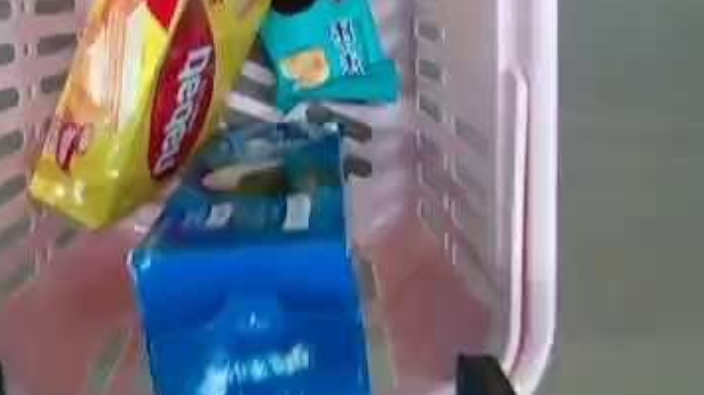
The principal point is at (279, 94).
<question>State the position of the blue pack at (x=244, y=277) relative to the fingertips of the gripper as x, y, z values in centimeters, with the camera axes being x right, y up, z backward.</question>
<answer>(-0.1, 0.6, -4.6)</answer>
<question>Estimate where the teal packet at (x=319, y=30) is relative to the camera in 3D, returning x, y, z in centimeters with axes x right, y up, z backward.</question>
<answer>(1.7, 2.8, -33.2)</answer>
